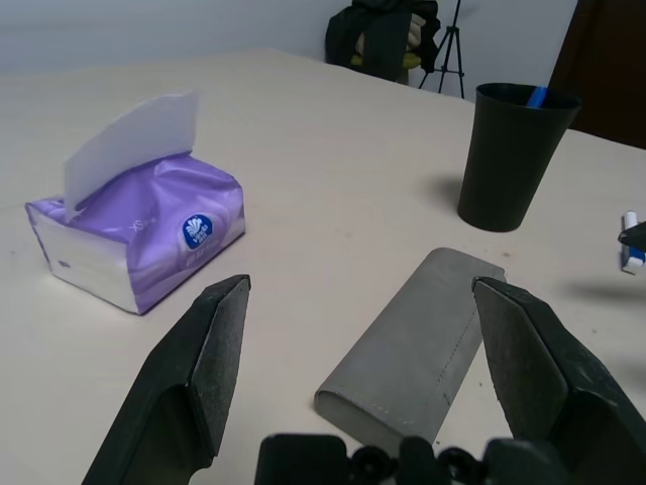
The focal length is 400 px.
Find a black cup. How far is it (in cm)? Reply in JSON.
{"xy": [517, 136], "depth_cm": 30.2}
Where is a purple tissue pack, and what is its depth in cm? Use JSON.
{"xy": [144, 214], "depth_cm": 25.1}
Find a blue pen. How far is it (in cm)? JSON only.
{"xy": [537, 98], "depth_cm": 33.8}
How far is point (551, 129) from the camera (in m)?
0.297
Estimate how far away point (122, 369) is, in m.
0.221
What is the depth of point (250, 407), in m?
0.205
